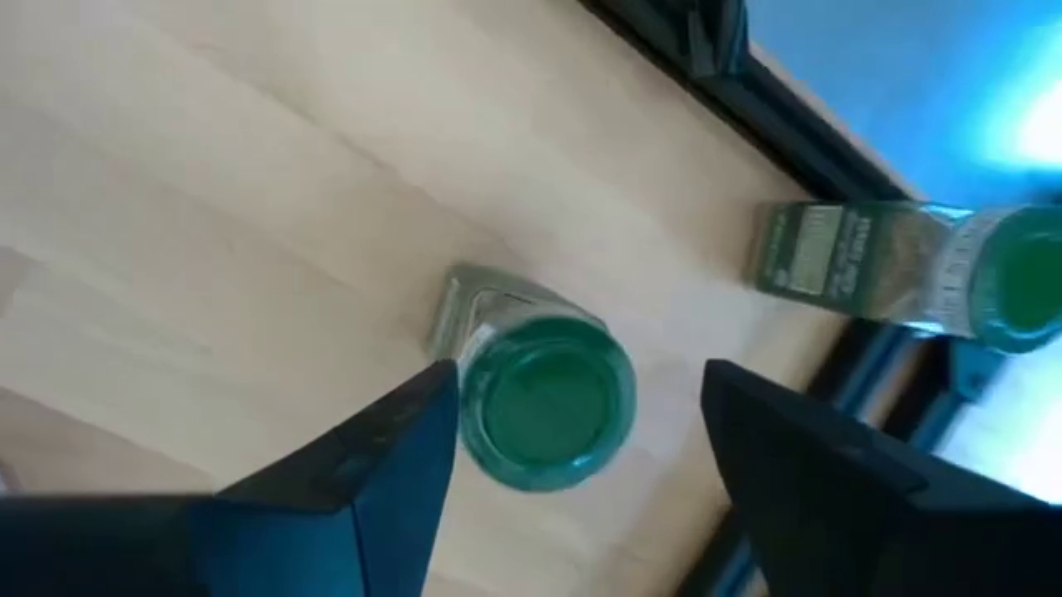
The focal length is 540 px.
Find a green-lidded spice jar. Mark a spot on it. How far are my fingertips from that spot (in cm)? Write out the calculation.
Where the fingertips would meet: pixel (582, 390), depth ≈ 10.9 cm
Green-lidded spice jar: pixel (946, 271), depth ≈ 16.2 cm
Forward = object depth − fingertip depth = 16.2 − 10.9 = 5.3 cm
Right of the fingertips ≈ 11.6 cm
Down from the fingertips ≈ -2.7 cm
Total distance = √(forward² + right² + down²) = √(5.3² + 11.6² + (-2.7)²) = 13.0 cm
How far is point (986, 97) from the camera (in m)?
0.263
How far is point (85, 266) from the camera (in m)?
0.192
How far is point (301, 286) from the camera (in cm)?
21.0
